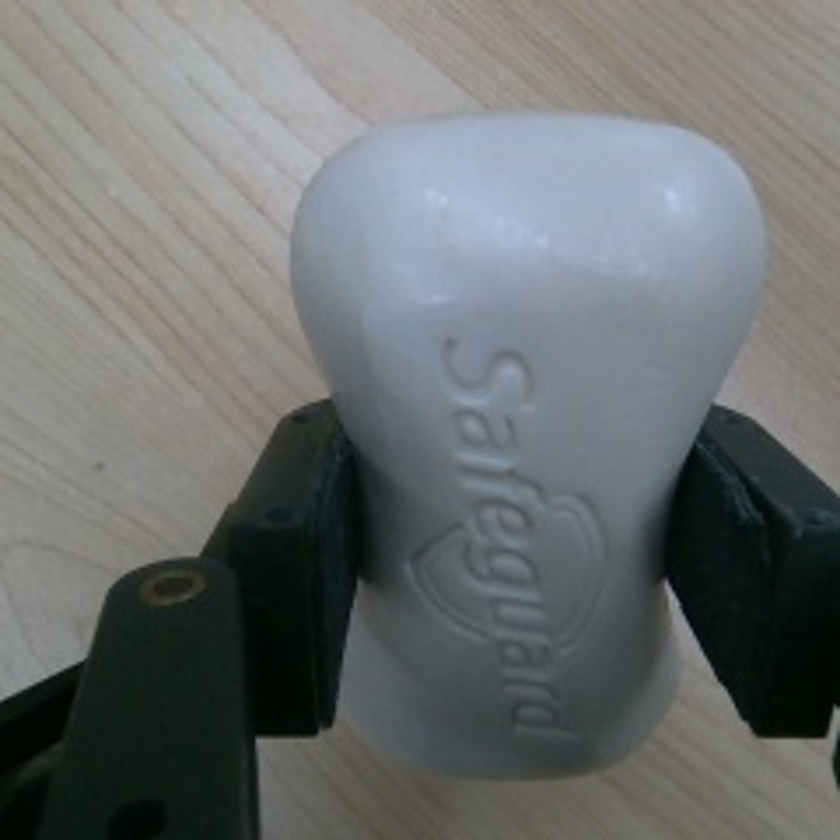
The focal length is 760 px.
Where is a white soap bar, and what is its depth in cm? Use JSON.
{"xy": [530, 246], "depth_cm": 7.2}
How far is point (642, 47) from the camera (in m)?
0.160
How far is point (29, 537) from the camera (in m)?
0.147
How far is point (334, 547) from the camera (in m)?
0.079
